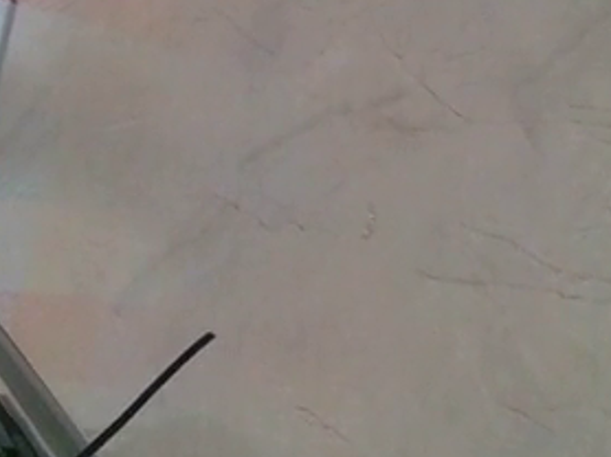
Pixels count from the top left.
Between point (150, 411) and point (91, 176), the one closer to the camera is point (150, 411).
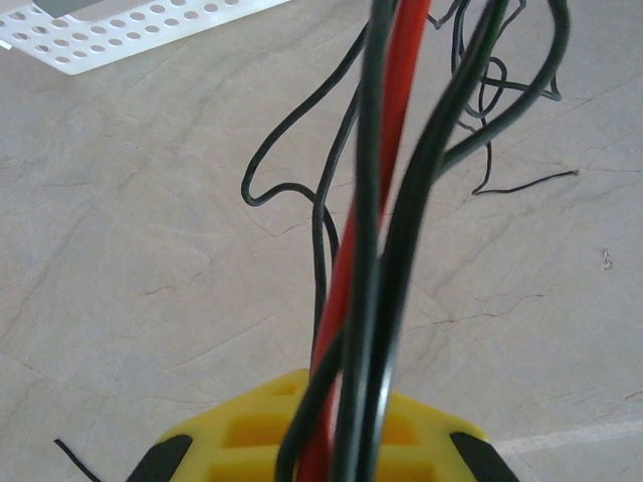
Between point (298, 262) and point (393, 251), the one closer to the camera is point (393, 251).
